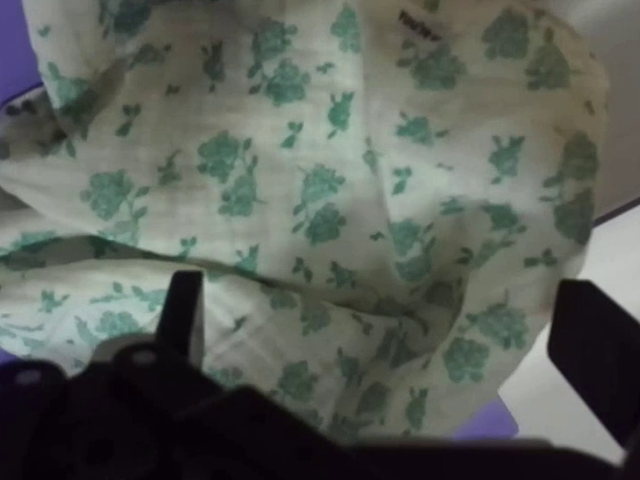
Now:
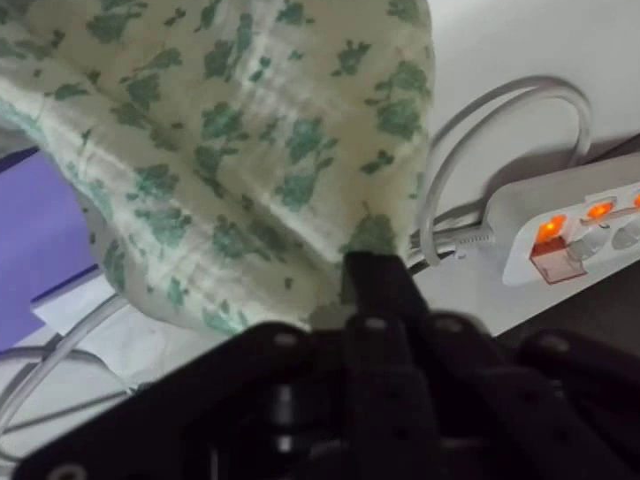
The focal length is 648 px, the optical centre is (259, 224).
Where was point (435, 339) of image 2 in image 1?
on the gripper
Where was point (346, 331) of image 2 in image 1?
on the gripper
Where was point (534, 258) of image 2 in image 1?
out of view
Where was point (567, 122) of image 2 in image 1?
out of view
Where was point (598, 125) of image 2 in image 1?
out of view
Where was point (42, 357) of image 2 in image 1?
out of view
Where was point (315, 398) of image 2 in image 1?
on the gripper
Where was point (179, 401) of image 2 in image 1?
on the gripper
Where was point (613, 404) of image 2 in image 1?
on the gripper
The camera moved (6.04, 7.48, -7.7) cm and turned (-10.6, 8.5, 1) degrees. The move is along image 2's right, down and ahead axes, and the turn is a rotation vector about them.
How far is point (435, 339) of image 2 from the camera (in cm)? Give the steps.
Match in image 1: it moves with the camera, so can't triangulate
Estimated depth ≈ 12.4 cm
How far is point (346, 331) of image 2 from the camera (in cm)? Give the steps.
Match in image 1: it moves with the camera, so can't triangulate
Estimated depth ≈ 12.7 cm
